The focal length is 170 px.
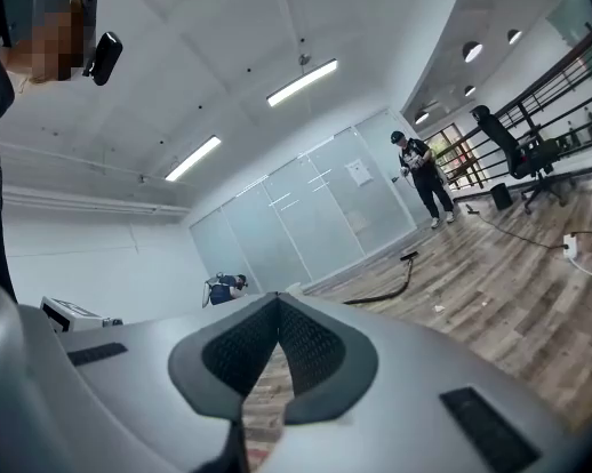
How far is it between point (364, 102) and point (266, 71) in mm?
2126

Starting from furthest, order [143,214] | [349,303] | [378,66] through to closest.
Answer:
[143,214], [378,66], [349,303]

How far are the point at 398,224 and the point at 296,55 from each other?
370.4cm

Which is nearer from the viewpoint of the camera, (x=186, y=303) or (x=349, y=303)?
(x=349, y=303)

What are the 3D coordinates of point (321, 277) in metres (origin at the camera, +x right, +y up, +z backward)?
(0.519, -0.817, -3.471)

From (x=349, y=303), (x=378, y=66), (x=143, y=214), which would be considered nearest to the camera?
(x=349, y=303)

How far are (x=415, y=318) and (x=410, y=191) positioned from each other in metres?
2.765

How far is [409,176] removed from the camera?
302.4 cm

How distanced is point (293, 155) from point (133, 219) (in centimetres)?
372.3

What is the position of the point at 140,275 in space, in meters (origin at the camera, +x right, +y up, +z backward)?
(-2.912, -0.847, -2.529)

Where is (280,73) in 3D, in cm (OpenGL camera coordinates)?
(-22.2, 303.0, -239.2)

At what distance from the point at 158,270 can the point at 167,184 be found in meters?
2.102

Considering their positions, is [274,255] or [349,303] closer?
[349,303]

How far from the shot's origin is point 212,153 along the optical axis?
361.1 cm

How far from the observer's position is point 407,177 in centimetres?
304.4

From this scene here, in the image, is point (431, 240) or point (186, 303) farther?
point (186, 303)

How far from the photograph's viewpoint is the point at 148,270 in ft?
8.969

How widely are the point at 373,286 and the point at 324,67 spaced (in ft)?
10.187

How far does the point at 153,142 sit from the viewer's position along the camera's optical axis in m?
2.439

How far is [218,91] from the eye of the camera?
7.375 ft

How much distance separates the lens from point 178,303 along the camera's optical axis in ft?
10.142

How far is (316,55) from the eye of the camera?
220.6 cm

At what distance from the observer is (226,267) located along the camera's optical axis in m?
3.847
